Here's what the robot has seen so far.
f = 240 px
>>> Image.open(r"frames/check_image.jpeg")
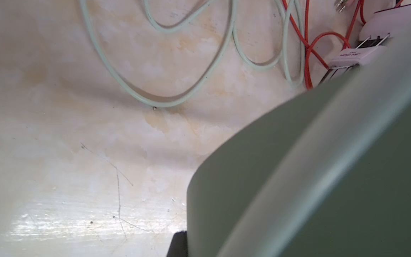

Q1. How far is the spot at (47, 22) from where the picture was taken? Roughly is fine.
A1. about 167 millimeters

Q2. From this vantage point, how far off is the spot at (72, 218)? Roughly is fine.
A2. about 192 millimeters

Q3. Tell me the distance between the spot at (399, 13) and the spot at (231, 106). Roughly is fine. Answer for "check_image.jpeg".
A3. about 214 millimeters

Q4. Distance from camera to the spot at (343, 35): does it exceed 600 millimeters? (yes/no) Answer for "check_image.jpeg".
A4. no

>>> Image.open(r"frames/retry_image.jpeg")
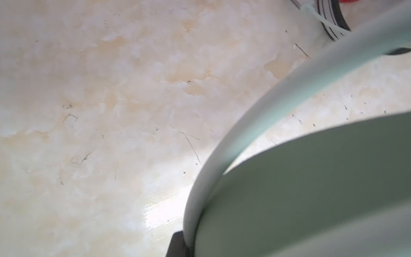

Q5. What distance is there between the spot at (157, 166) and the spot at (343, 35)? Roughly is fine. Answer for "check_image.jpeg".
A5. about 288 millimeters

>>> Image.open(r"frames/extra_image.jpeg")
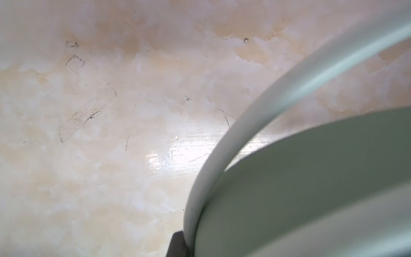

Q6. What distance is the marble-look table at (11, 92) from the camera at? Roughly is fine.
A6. about 196 millimeters

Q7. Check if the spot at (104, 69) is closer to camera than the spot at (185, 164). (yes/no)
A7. yes

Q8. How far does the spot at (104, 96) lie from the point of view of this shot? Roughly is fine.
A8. about 201 millimeters

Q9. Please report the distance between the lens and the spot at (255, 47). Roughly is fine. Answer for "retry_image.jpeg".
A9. about 299 millimeters

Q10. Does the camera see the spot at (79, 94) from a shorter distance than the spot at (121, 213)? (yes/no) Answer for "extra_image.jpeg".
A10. yes

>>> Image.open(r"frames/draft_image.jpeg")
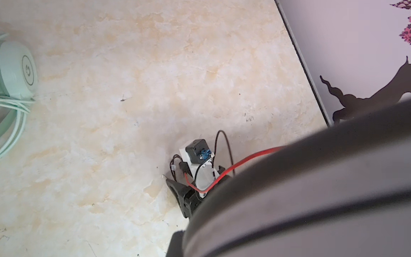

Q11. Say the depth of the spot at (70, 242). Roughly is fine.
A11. about 431 millimeters

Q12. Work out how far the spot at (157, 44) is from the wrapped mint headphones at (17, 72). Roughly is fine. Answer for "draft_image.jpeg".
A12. about 307 millimeters

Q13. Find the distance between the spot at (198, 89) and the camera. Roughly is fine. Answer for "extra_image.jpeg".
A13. about 204 millimeters

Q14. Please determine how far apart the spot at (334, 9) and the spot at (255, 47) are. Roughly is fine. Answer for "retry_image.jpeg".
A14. about 94 millimeters

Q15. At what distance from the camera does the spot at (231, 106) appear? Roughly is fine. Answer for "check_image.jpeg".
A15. about 251 millimeters

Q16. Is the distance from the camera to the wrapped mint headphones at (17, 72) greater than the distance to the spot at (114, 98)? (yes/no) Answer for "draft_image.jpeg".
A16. no

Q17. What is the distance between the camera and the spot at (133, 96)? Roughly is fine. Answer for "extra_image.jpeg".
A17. about 203 millimeters

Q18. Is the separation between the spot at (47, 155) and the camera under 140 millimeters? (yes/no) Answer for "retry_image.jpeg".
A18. no

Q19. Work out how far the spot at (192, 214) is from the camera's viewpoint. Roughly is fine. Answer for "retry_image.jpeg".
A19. about 87 millimeters

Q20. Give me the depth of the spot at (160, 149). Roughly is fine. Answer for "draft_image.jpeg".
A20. about 532 millimeters

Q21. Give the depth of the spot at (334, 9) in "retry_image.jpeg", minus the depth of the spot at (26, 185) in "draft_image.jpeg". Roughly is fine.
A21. -144 millimeters

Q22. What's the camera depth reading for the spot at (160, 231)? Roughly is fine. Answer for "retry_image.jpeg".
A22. about 298 millimeters

